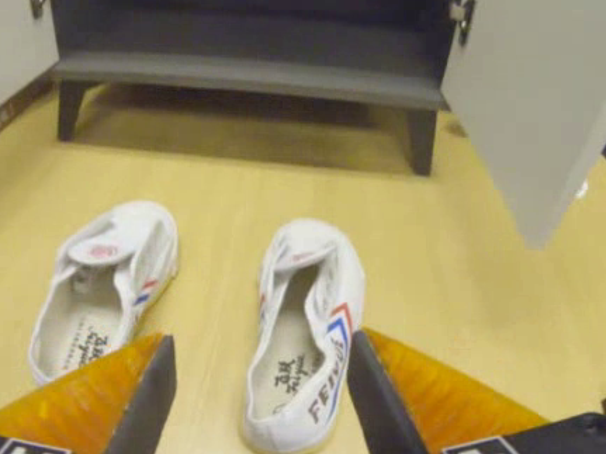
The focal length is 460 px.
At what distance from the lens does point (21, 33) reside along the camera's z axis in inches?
14.19

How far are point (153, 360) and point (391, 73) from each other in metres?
0.470

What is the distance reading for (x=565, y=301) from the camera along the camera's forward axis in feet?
1.335

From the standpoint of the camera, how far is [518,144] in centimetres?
32.0

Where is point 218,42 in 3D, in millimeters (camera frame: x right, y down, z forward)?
(-106, -270, 533)

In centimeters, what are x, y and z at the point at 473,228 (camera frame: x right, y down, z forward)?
(19.3, 0.7, 48.7)

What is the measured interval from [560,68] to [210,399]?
0.362 metres

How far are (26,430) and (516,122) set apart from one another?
36.4 cm

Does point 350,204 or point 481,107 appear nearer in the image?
point 481,107

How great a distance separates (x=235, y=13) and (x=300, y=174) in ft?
1.153

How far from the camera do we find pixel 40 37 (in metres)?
0.396

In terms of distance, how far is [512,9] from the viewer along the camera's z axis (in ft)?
0.995

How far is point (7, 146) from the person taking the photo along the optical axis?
0.513 m

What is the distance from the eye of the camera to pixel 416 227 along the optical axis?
1.586 feet

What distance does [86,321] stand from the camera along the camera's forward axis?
311 mm

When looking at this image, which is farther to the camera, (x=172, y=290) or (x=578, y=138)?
(x=172, y=290)

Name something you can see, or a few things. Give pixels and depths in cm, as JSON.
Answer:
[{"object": "grey shoe cabinet", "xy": [246, 72], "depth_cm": 46.6}, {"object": "wooden tabletop", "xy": [556, 311], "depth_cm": 39.7}]

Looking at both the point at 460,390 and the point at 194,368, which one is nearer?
the point at 460,390
